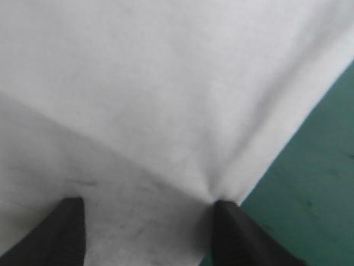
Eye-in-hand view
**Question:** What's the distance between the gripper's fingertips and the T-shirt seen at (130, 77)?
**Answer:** 5.2 centimetres.

